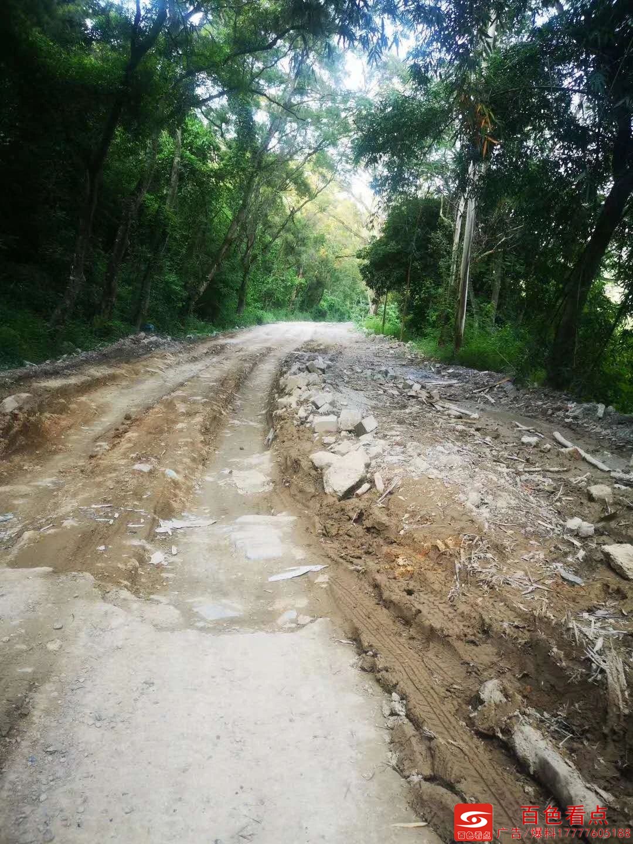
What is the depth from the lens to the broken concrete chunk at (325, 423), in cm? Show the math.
Opposite edges: (312, 424), (338, 424)
Real span across the line of sight ≈ 33.2 cm
Span in pixels = 338 - 312 = 26 px
Focal length ≈ 430 px
Depth = focal length * real span / span in pixels = 430 * 33.2 / 26 = 549.1 cm
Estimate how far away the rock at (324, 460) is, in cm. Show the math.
Opposite edges: (309, 456), (339, 456)
Real span across the line of sight ≈ 33.5 cm
Span in pixels = 339 - 309 = 30 px
Depth = focal length * real span / span in pixels = 430 * 33.5 / 30 = 480.2 cm
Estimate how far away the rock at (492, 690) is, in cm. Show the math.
Opposite edges: (489, 680), (498, 705)
Real span across the line of sight ≈ 13.8 cm
Span in pixels = sqrt((498 - 489)^2 + (705 - 680)^2) = 27 px
Depth = focal length * real span / span in pixels = 430 * 13.8 / 27 = 219.8 cm
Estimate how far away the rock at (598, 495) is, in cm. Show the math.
Opposite edges: (587, 493), (613, 493)
Real span across the line of sight ≈ 21.1 cm
Span in pixels = 613 - 587 = 26 px
Depth = focal length * real span / span in pixels = 430 * 21.1 / 26 = 349.0 cm
